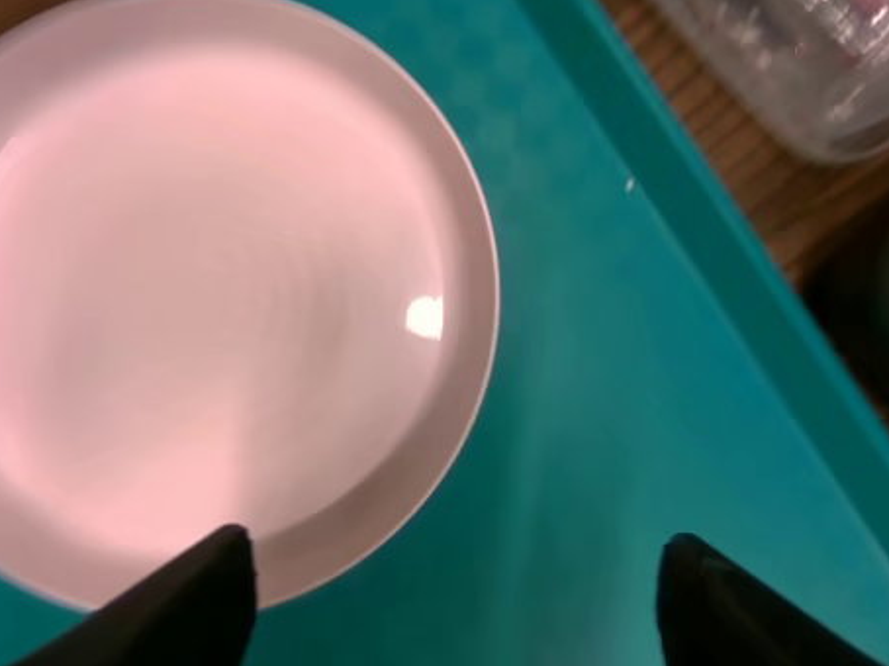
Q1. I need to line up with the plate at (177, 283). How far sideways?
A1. 9.0 cm to the left.

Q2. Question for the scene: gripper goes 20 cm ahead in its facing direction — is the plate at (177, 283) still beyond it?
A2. No.

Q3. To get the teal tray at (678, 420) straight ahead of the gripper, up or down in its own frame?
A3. Down.

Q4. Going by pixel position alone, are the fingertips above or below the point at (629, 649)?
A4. Above.

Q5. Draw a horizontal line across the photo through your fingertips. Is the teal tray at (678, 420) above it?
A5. Yes.

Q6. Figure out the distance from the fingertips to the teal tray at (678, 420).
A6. 13.3 cm.

